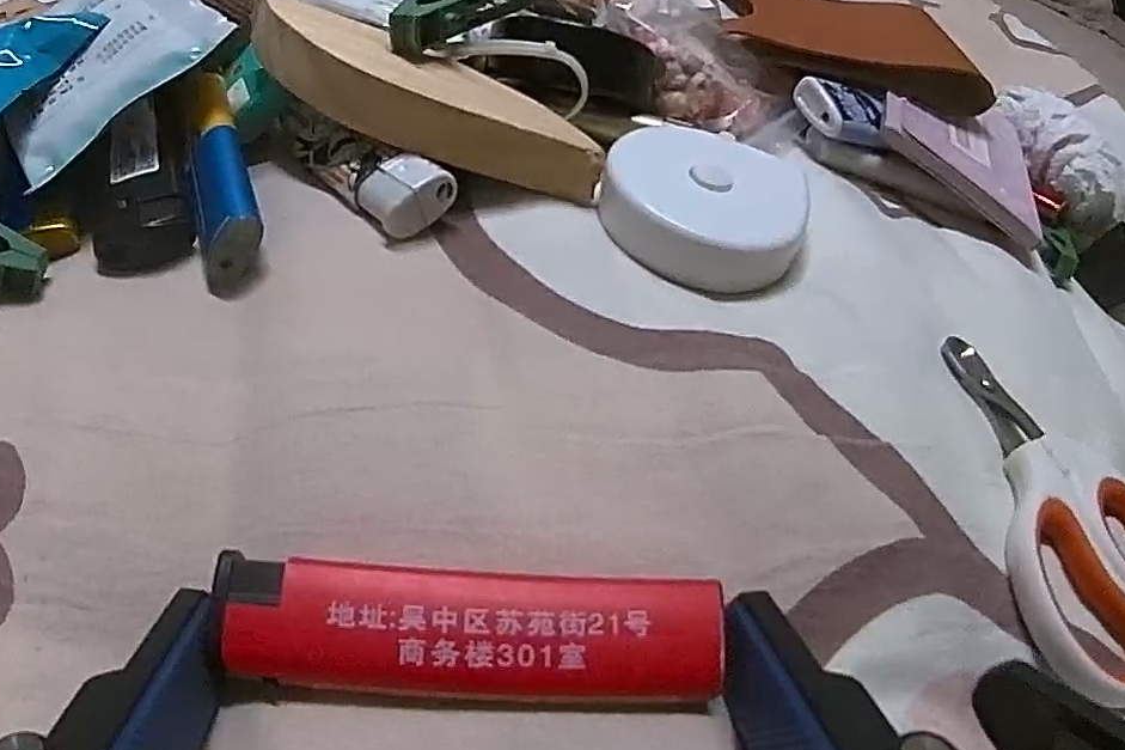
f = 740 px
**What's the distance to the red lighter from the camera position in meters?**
Approx. 0.100 m

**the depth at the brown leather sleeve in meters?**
Approx. 0.199 m

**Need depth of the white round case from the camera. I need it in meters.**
Approx. 0.157 m

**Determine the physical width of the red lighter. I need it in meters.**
Approx. 0.019 m

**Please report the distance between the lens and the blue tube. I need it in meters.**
Approx. 0.152 m

